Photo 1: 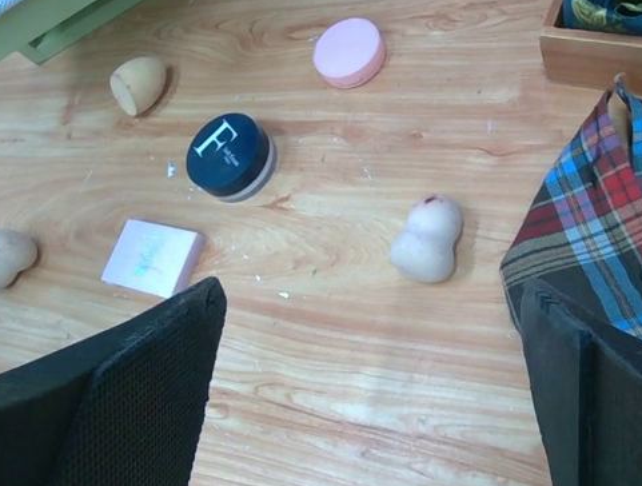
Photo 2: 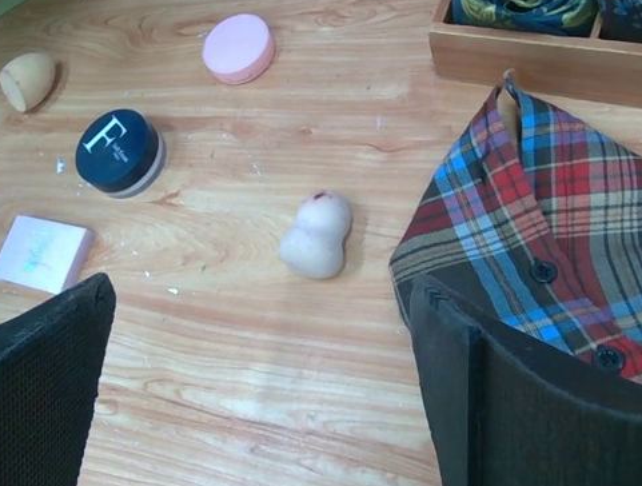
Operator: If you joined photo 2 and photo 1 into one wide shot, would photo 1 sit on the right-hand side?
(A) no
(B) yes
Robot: (A) no
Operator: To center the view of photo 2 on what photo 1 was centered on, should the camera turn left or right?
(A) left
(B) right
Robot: (A) left
